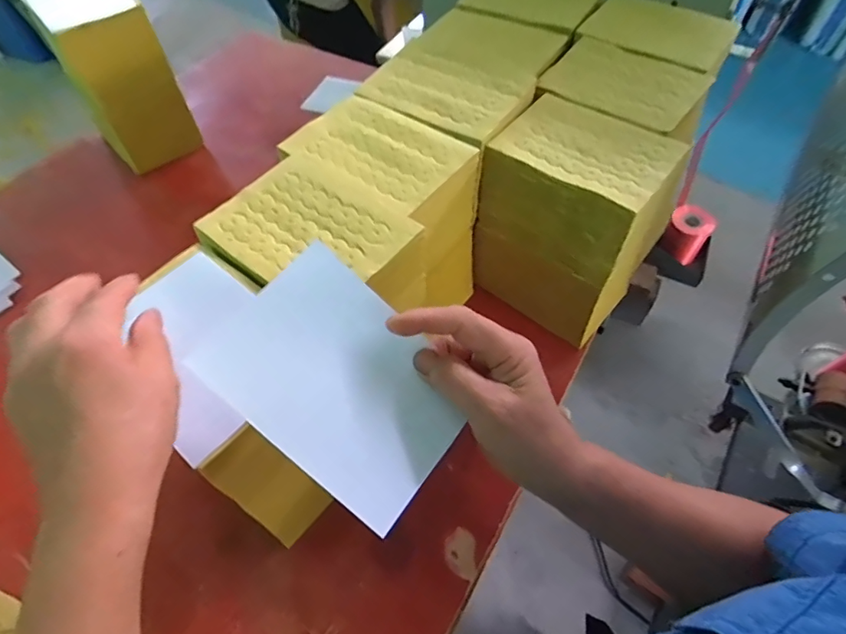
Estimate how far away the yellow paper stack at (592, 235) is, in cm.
57.8
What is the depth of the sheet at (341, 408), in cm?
30.8
